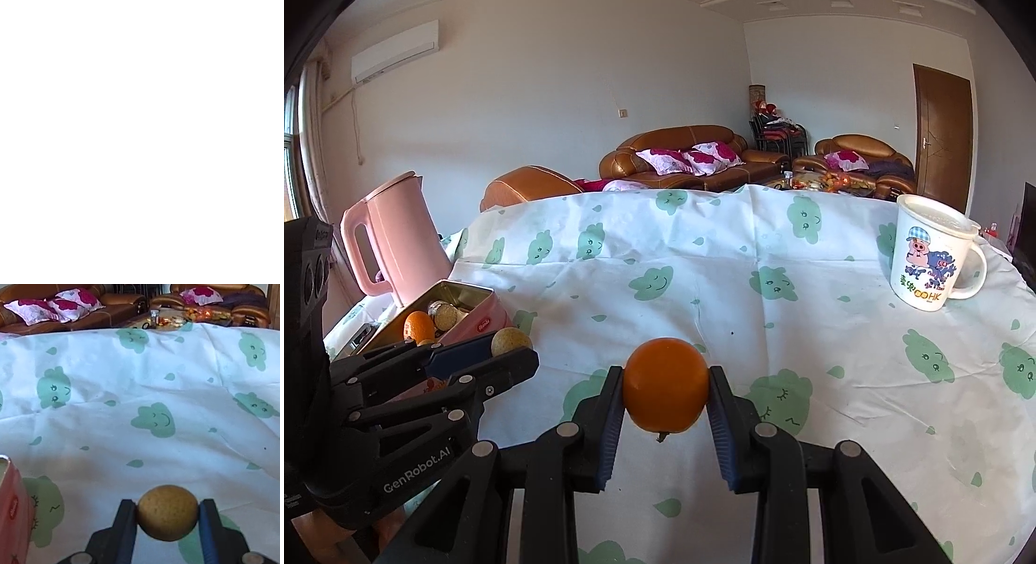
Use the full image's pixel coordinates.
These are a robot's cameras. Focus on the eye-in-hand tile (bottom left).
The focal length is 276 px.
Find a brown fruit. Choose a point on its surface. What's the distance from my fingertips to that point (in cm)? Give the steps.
Where the fingertips would meet: pixel (167, 510), depth: about 13.1 cm
Brown fruit: pixel (167, 513), depth: about 10.8 cm
Ahead = object depth - fingertip depth = 10.8 - 13.1 = -2.3 cm
Right of the fingertips: about 0.0 cm
Down from the fingertips: about -0.4 cm
Total distance = sqrt(ahead^2 + right^2 + down^2) = sqrt((-2.3)^2 + 0.0^2 + (-0.4)^2) = 2.3 cm
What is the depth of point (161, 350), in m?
0.345
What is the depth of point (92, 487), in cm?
20.2
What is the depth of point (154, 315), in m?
1.863
